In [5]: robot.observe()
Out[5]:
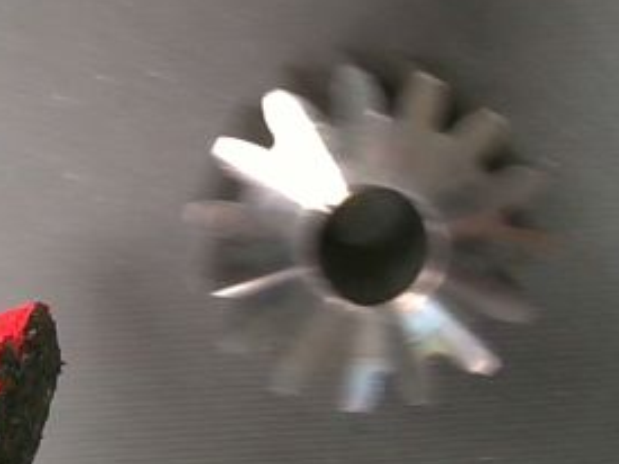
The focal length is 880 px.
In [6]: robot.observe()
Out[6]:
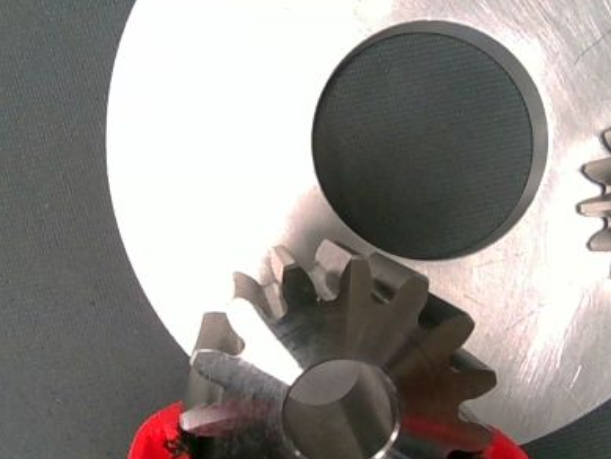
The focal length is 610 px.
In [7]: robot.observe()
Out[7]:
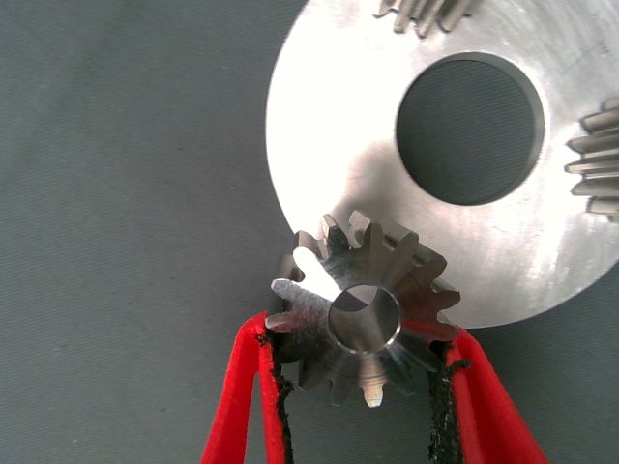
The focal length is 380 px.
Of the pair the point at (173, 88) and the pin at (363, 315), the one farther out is the point at (173, 88).
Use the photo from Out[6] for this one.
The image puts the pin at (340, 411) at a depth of 81 millimetres.
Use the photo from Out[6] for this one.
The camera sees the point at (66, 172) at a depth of 132 millimetres.
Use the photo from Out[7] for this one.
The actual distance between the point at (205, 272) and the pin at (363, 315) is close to 72 millimetres.
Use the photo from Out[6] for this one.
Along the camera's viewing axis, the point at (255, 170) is 132 millimetres out.
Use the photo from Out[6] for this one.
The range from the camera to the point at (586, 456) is 142 millimetres.
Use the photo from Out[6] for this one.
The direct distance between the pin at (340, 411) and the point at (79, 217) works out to 79 millimetres.
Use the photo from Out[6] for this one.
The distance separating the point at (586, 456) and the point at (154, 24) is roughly 137 millimetres.
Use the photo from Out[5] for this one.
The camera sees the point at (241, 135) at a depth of 123 millimetres.
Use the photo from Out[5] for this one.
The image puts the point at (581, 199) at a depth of 127 millimetres.
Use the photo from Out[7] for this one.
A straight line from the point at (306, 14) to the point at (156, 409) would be 153 millimetres long.
